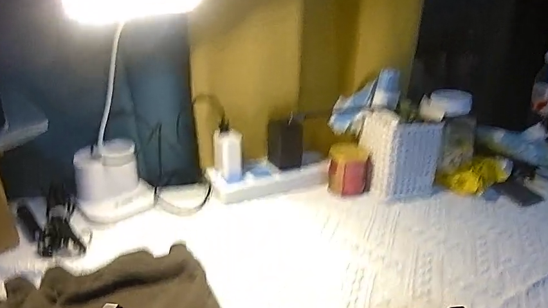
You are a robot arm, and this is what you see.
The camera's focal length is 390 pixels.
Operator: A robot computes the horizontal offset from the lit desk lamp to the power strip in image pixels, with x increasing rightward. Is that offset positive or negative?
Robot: positive
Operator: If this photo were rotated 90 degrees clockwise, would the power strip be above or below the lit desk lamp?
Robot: below
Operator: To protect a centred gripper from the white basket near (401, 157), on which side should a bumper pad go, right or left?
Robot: right
